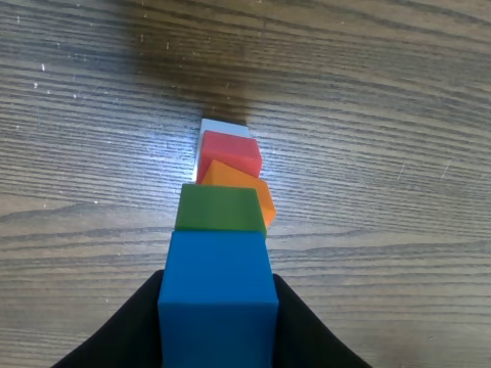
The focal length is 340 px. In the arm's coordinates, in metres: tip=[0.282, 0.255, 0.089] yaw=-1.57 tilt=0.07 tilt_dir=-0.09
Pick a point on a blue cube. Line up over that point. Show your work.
Blue cube: pixel (216, 270)
Spot straight below the gripper: (215, 290)
Gap right in the picture ~ 0.000 m
Gap up in the picture ~ 0.018 m
Picture right, in the arm's axes = (cos(yaw), sin(yaw)) = (cos(-1.57), sin(-1.57)) = (0.001, -1.000)
Picture up, in the arm's axes = (-sin(yaw), cos(yaw)) = (1.000, 0.001)
Move = gap right * picture right + gap up * picture up = 0.000 * (0.001, -1.000) + 0.018 * (1.000, 0.001) = (0.018, 0.000) m
Goal = tip + move = (0.282, 0.255) + (0.018, 0.000) = (0.300, 0.255) m
Distance to move = sqrt(0.018**2 + 0.000**2) = 0.018 m
Lined up before moving (within 0.02 m)? 0.018 < 0.02, so yes
